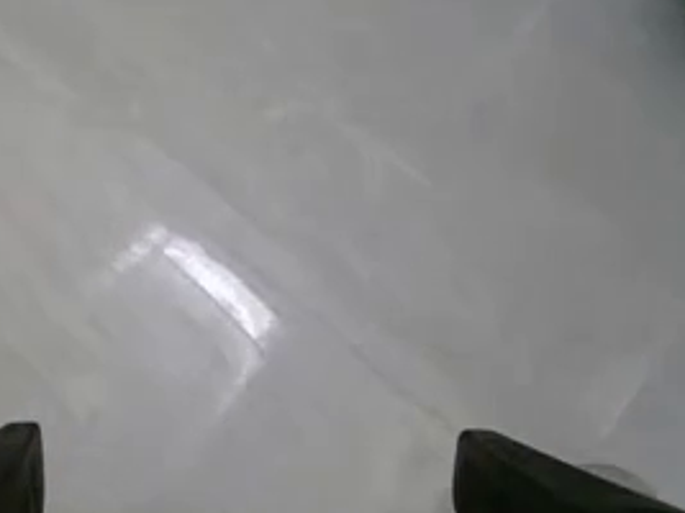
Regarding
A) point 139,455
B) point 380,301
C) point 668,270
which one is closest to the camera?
point 139,455

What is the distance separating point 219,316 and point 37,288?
0.068m

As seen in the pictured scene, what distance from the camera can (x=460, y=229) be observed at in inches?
13.09

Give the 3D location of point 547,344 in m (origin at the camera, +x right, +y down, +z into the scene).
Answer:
(0.074, 0.034, 0.325)

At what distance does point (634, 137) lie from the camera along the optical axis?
36.2cm

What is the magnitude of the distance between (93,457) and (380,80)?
0.187 metres

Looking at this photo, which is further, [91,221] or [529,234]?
[529,234]

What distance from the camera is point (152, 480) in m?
0.276

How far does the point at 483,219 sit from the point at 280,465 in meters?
0.124

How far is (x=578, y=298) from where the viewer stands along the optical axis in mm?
333

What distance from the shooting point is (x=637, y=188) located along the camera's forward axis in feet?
1.163

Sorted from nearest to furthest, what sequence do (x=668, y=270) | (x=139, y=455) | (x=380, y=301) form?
1. (x=139, y=455)
2. (x=380, y=301)
3. (x=668, y=270)

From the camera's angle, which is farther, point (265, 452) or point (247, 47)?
point (247, 47)

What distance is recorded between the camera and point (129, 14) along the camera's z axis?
332 millimetres

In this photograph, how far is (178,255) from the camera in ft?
0.998

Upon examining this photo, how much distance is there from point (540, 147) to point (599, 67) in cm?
4.6

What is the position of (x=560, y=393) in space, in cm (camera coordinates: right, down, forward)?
(7.8, 5.1, 32.0)

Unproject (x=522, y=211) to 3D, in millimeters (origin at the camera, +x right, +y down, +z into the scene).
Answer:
(67, -17, 340)

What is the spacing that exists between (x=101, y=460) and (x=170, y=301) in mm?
63

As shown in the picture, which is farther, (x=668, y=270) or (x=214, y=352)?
(x=668, y=270)

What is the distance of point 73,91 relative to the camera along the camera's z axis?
316 mm

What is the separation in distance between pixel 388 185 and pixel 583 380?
0.102 meters

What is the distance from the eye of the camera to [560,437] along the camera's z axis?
12.37 inches
